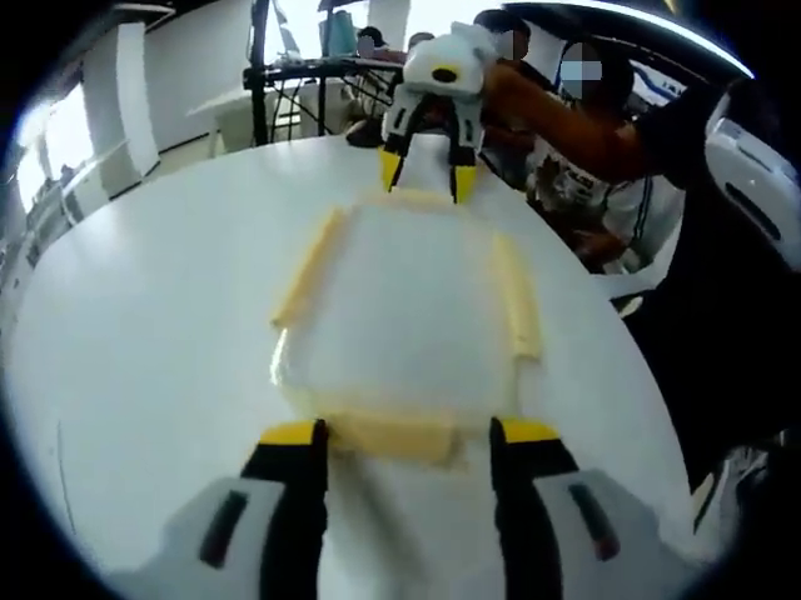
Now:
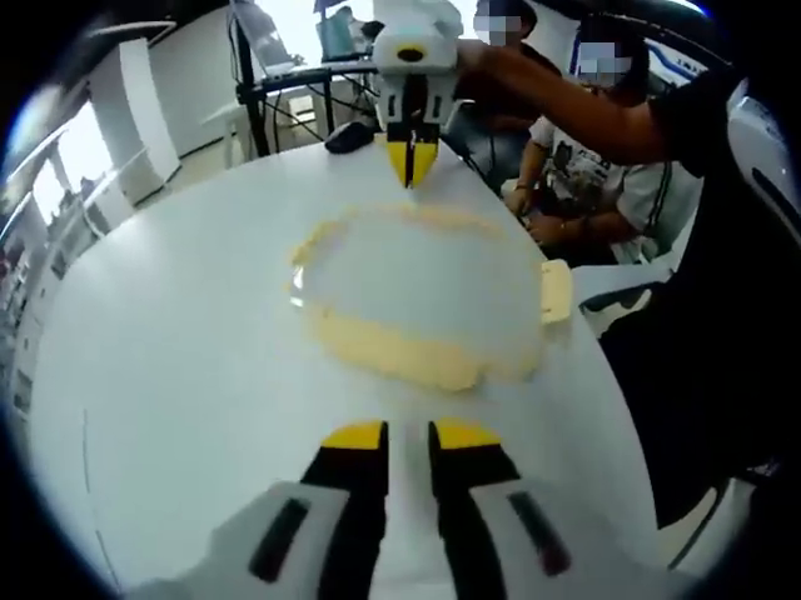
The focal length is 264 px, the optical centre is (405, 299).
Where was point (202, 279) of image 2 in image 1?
[212, 266]
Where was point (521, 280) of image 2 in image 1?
[563, 284]
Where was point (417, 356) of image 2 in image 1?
[498, 355]
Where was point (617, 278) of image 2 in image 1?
[618, 287]
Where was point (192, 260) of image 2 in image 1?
[195, 244]
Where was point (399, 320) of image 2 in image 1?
[473, 318]
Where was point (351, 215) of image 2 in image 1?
[392, 209]
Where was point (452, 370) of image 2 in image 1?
[530, 366]
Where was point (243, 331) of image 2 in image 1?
[282, 331]
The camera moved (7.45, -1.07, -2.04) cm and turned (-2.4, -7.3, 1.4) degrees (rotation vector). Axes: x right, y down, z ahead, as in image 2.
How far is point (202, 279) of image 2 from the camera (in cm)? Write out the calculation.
Match in image 1: (212, 266)
Lens distortion: too large to triangulate
Estimated depth: about 21.8 cm
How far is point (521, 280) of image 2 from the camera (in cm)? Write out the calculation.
Match in image 1: (563, 284)
Lens distortion: too large to triangulate
Estimated depth: about 21.7 cm
